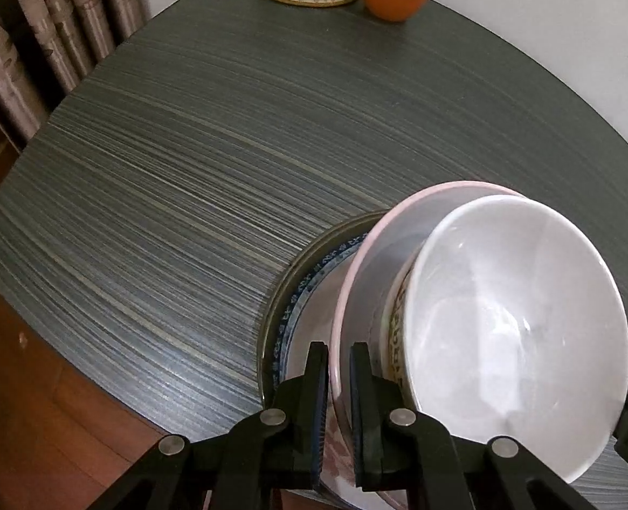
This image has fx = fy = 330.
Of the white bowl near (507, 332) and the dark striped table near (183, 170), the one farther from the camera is the dark striped table.
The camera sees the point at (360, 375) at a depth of 8.9 cm.
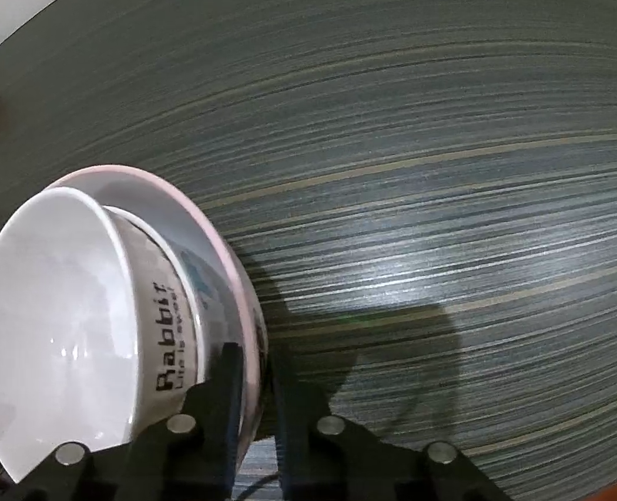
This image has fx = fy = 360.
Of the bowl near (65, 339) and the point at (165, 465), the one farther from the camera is the bowl near (65, 339).
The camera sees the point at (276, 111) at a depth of 19.4 cm.
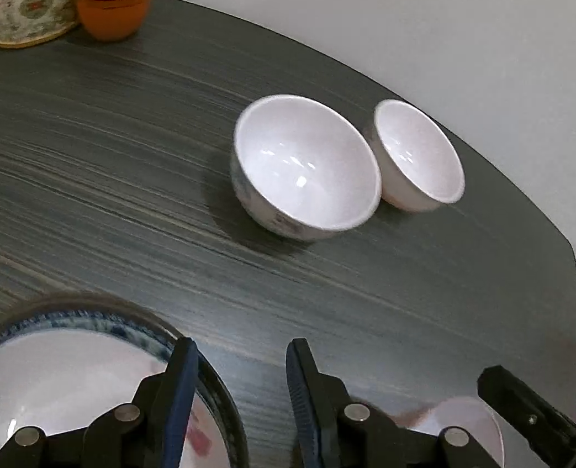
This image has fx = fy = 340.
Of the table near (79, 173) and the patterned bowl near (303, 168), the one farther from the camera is the patterned bowl.
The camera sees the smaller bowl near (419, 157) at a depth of 34.6 cm.
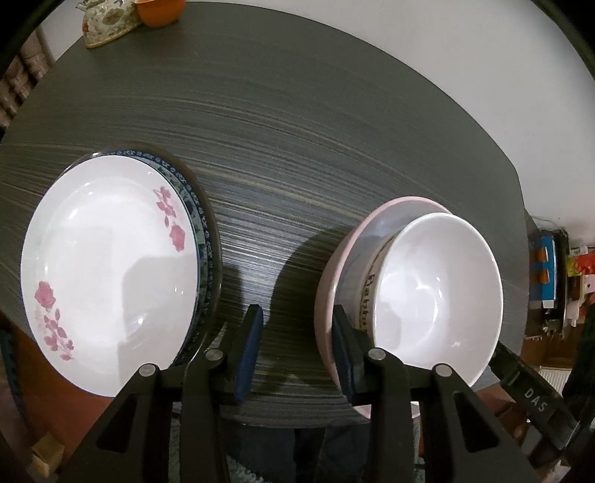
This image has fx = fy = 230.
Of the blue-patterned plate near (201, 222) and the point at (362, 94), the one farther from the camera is the point at (362, 94).
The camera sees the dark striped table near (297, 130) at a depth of 20.0 cm.
